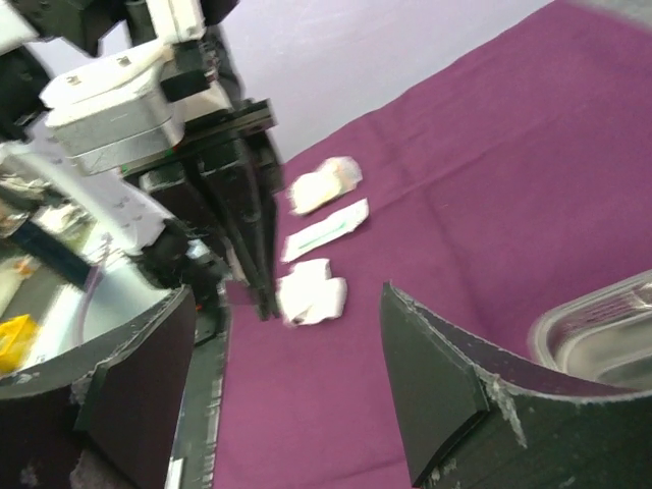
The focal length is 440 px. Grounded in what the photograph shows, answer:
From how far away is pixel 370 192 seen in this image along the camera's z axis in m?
0.614

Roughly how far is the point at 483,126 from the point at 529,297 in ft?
0.884

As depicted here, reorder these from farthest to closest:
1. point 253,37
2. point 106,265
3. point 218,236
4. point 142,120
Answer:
point 106,265 → point 253,37 → point 218,236 → point 142,120

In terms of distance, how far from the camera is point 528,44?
0.641 m

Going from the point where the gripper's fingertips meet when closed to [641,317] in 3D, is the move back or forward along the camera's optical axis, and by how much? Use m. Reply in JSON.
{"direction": "forward", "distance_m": 0.139}

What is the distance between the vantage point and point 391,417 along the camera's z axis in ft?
1.258

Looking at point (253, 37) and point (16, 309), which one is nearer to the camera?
point (253, 37)

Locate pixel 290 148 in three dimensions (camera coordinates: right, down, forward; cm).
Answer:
(-7.1, -19.1, 87.6)

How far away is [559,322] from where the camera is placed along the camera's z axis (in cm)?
29.4

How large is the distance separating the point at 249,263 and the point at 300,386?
249mm

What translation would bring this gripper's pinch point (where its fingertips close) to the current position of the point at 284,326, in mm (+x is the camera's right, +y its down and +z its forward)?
(-37, 82, 382)

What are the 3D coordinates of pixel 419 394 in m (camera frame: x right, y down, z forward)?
(0.022, 0.036, 0.107)

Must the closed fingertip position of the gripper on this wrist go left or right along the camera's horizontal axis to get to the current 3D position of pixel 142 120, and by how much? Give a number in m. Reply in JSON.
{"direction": "left", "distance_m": 0.049}

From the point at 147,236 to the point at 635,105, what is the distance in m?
0.568

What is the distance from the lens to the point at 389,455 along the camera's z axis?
1.188ft

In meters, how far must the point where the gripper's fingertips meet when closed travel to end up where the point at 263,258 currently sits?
0.105

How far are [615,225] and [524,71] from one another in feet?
0.986

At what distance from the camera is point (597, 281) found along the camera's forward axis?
370mm

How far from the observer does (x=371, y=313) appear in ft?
1.546

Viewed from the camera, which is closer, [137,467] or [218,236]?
[137,467]

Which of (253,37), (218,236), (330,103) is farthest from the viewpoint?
(330,103)

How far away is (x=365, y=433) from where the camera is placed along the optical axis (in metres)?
0.386

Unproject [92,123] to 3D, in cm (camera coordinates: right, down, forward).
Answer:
(-7.9, -4.1, 14.3)

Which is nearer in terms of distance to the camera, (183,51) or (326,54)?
(183,51)

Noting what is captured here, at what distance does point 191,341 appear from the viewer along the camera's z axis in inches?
5.48

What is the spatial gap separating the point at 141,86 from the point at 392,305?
0.107 metres

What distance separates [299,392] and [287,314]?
0.099 m
